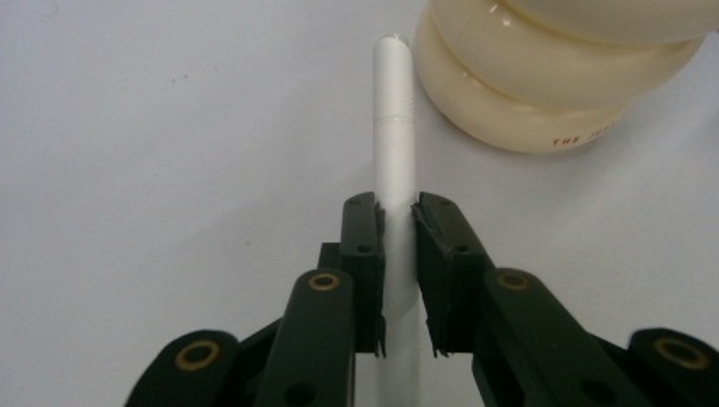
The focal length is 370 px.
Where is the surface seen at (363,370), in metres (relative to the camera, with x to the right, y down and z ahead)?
(0.001, 0.058, 0.127)

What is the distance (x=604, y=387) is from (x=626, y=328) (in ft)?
0.426

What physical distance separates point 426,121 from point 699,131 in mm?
140

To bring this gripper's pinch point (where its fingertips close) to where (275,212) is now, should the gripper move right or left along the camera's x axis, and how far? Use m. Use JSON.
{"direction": "left", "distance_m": 0.046}

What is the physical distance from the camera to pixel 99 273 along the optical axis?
0.475 ft

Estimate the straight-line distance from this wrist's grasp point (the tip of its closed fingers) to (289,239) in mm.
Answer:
57

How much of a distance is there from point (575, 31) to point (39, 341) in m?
0.209

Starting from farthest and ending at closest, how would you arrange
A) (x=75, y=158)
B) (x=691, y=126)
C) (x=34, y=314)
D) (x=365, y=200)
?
1. (x=691, y=126)
2. (x=75, y=158)
3. (x=34, y=314)
4. (x=365, y=200)

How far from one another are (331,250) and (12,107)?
18.3 centimetres

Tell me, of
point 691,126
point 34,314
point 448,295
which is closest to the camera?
point 448,295

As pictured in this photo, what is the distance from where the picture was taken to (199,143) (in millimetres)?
168

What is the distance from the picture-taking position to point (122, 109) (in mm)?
172

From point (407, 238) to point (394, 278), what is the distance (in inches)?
0.44

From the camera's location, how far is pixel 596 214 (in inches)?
6.52

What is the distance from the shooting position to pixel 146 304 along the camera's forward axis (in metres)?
0.142

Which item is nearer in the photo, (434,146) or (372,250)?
(372,250)

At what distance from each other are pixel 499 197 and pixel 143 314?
155mm

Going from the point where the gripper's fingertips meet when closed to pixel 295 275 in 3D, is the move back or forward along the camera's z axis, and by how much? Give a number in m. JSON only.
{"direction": "forward", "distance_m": 0.035}

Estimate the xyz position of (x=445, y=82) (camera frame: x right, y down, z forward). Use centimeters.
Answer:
(3.6, -5.1, 15.6)

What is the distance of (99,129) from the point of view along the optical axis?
0.549 feet

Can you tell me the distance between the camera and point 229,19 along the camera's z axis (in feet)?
0.639

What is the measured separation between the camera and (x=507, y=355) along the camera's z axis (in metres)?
0.058

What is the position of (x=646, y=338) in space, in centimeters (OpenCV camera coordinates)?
(4.5, 2.1, 5.8)

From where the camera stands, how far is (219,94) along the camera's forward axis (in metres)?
0.178

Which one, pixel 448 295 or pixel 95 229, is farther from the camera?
pixel 95 229

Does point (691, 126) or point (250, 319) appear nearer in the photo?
point (250, 319)

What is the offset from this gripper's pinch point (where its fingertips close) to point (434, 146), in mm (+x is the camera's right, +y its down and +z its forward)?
(26, -34, 60)
